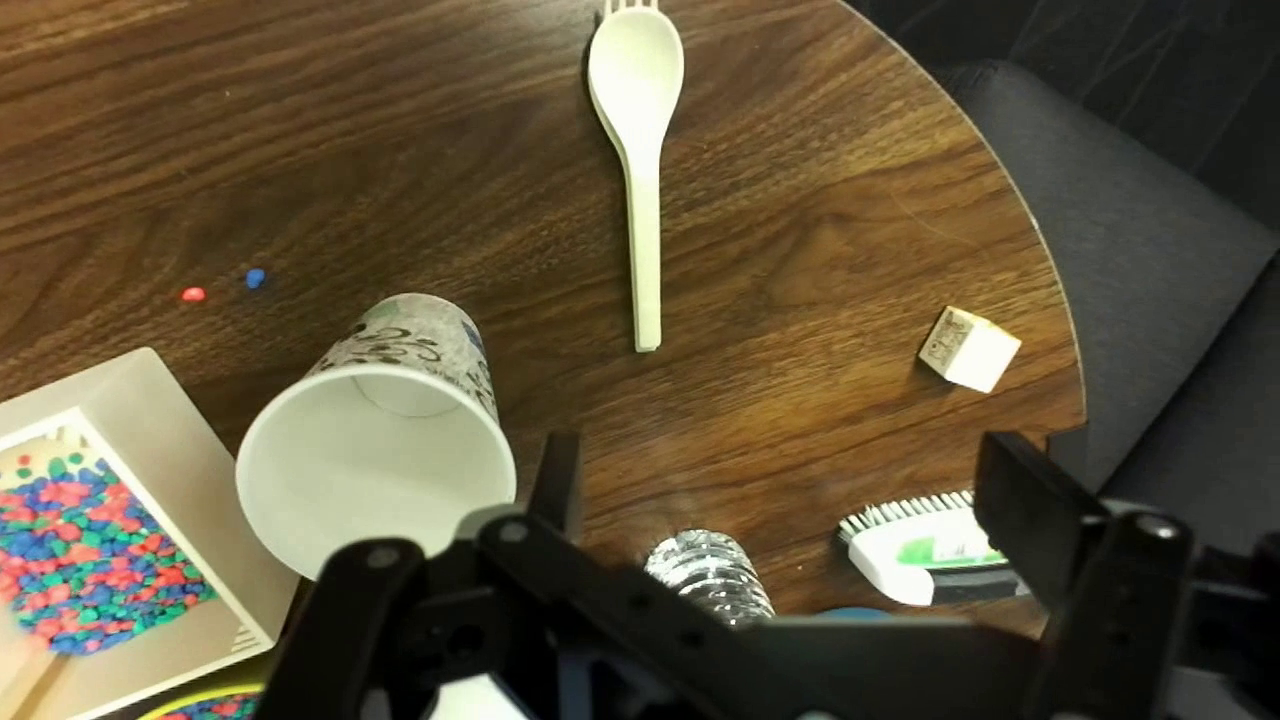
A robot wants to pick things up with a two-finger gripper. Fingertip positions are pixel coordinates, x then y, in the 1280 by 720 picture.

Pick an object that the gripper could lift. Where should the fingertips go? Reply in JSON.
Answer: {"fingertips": [[931, 390], [987, 292]]}

